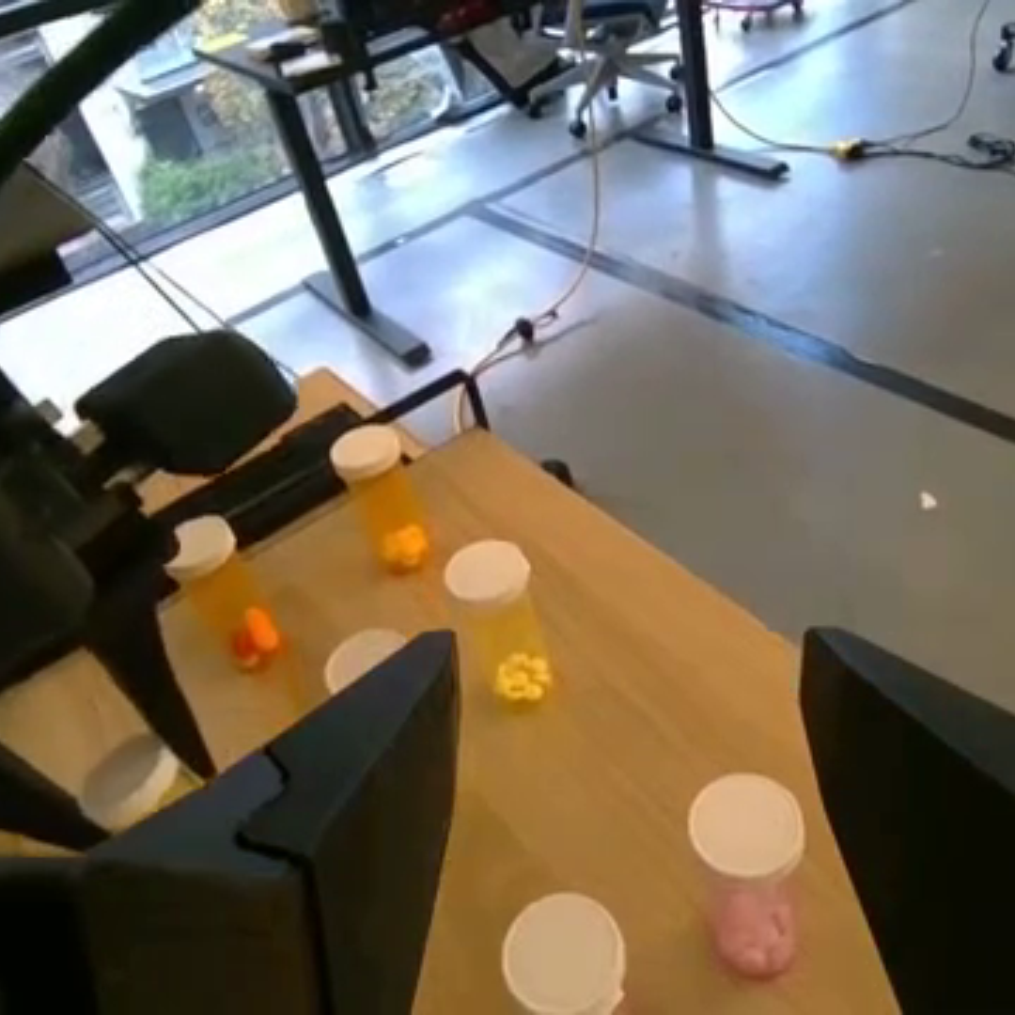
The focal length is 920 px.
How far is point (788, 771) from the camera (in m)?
0.285
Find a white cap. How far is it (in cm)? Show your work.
Location: (562, 940)
Endpoints: (503, 954), (624, 954)
Size in pixels = 624 − 503 = 121 px
Actual size ≈ 2.6 cm
Distance = focal length × actual size ÷ size in pixels = 920 × 2.6 ÷ 121 = 19.8 cm
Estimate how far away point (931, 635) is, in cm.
151.4
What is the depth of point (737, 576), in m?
1.701
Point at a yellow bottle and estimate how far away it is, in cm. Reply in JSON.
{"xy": [367, 449], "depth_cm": 35.5}
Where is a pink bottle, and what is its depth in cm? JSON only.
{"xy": [745, 821], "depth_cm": 20.9}
